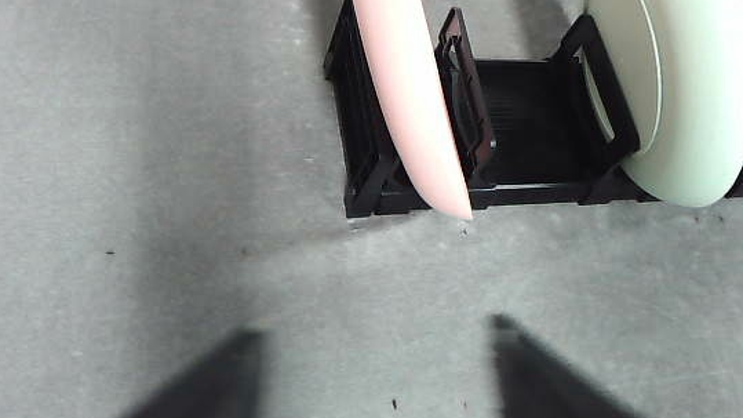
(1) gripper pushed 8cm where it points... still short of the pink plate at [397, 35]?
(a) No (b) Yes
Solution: b
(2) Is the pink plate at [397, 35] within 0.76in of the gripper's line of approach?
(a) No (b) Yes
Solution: a
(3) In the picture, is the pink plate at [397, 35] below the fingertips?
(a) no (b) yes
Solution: a
